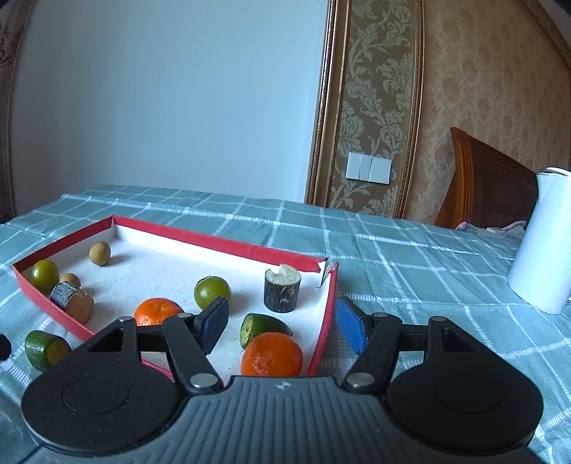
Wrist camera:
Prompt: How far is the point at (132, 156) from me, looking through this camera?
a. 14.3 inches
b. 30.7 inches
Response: b

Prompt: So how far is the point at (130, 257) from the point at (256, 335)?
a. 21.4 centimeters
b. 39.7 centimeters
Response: a

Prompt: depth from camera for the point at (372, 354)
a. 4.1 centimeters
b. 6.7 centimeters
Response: b

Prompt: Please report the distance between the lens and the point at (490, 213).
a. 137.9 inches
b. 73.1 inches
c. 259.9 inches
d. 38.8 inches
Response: d

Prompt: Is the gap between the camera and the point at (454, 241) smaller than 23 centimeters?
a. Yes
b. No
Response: b

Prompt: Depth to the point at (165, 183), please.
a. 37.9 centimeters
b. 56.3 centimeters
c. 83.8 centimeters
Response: c

